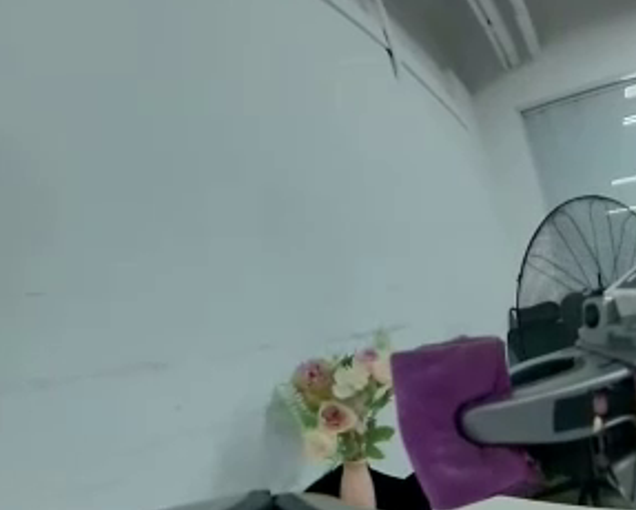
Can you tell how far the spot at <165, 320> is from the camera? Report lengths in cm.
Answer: approximately 42.3 centimetres
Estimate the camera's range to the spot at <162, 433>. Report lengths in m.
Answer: approximately 0.373 metres
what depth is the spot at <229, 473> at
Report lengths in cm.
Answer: approximately 42.7 centimetres
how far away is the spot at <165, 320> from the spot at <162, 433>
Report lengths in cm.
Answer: approximately 15.7 centimetres
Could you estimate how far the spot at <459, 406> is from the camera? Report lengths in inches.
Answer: approximately 7.1 inches
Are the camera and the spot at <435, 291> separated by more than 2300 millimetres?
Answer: nope
